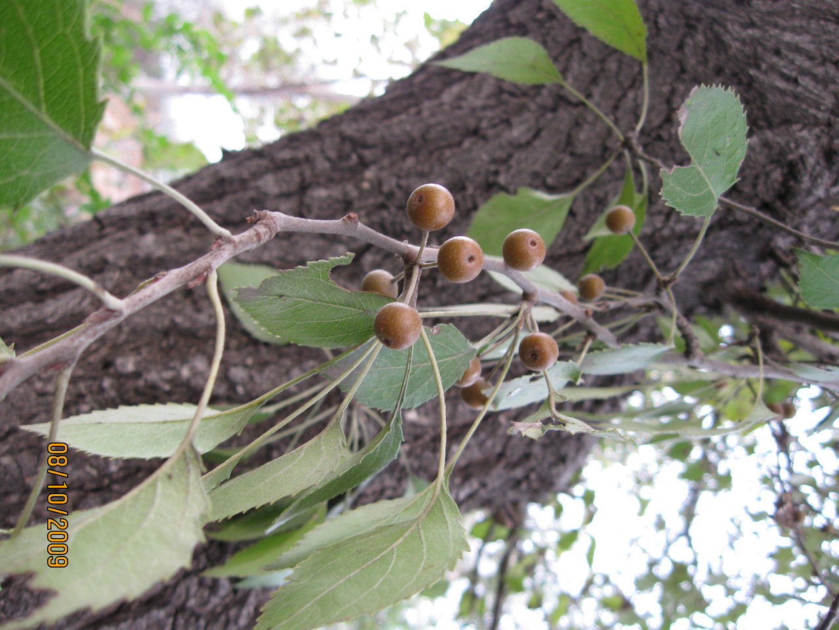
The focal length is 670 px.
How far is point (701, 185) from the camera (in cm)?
17.5
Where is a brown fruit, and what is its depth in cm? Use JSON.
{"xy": [430, 207], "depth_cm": 14.9}
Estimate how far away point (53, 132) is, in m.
0.128
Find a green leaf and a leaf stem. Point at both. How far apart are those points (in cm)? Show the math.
Green leaf: at (147, 428), depth: about 15.1 cm
Leaf stem: at (213, 361), depth: about 12.8 cm
Gap across the image: about 2.7 cm
Depth gap = 15.1 - 12.8 = 2.3 cm
Total distance = sqrt(gap across the image^2 + depth gap^2) = sqrt(2.7^2 + 2.3^2) = 3.5 cm
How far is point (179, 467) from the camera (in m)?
0.124
